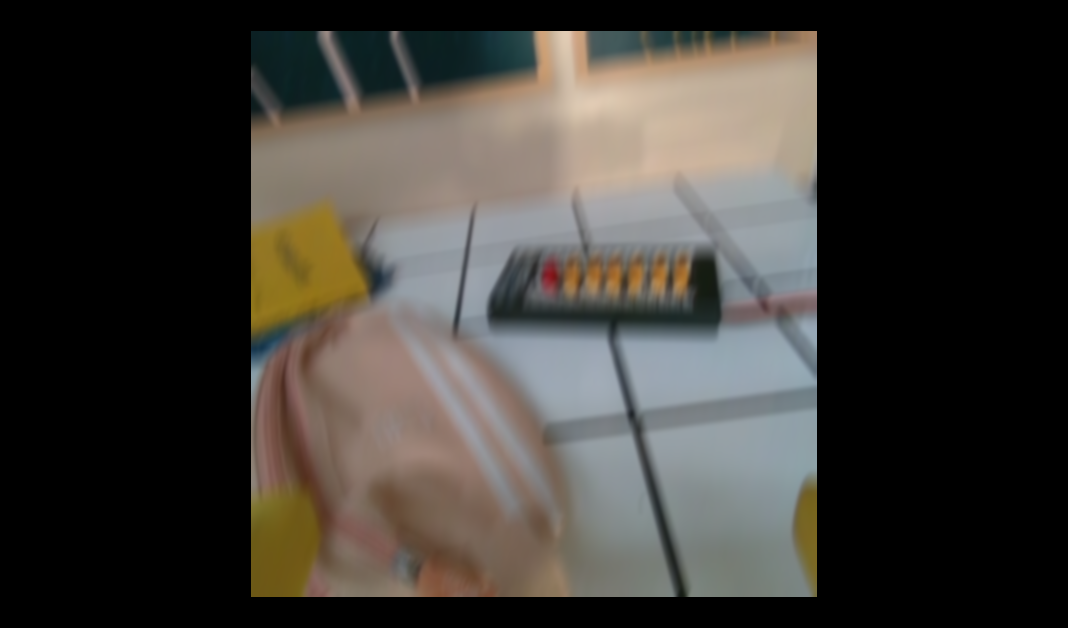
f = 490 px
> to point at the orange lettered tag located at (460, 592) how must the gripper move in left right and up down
Left: 2.8 cm, down: 7.2 cm
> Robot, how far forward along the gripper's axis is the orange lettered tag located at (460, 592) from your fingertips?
Approx. 3.4 cm
